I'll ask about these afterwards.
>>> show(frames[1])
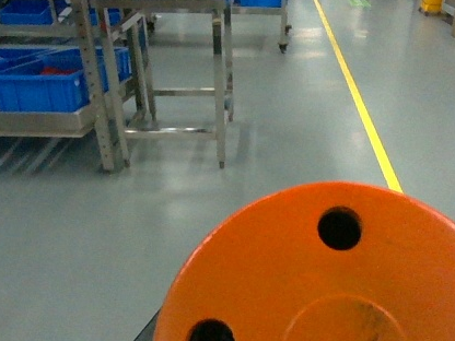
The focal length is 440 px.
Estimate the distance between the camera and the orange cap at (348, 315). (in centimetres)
I'd estimate 7.4 cm.
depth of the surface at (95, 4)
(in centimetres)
Somewhere near 180.4 cm.
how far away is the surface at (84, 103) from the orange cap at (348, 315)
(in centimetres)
Straight line: 204.6 cm.
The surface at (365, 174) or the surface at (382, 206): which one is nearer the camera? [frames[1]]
Going with the surface at (382, 206).
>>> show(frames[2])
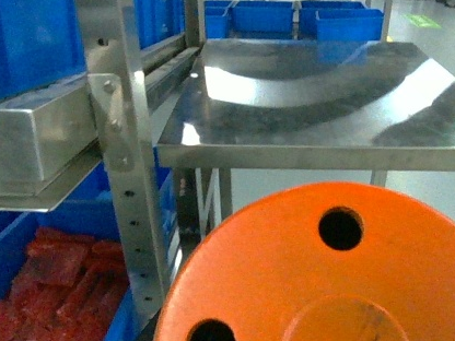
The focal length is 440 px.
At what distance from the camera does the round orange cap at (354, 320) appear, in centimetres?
7.1 cm or so.
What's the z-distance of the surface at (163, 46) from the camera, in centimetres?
Approximately 93.1 cm.
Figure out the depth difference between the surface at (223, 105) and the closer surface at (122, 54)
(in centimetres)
Looks like 27.3 cm.
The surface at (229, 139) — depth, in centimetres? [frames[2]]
Depth: 65.1 cm.
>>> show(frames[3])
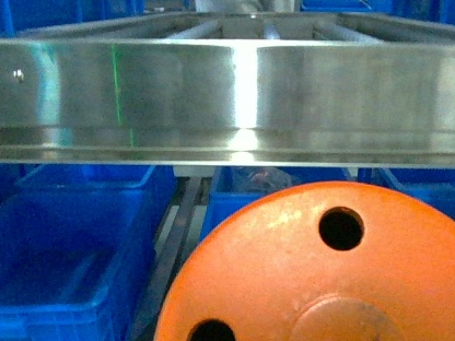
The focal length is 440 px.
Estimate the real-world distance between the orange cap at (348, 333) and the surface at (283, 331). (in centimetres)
approx 1.0 cm
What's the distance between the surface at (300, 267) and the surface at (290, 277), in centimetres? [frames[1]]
About 0.3 cm apart.
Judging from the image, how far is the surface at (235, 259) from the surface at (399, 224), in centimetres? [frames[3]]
Around 2.8 cm, point to point.
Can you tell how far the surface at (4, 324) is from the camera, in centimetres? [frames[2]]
Its depth is about 82.4 cm.
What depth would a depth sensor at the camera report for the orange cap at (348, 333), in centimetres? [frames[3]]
Its depth is about 6.8 cm.
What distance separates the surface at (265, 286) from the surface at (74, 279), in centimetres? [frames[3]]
My estimate is 100.2 cm.
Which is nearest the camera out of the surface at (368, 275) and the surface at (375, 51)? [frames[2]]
Closer: the surface at (368, 275)
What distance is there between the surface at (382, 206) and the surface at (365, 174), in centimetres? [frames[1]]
roughly 213.5 cm
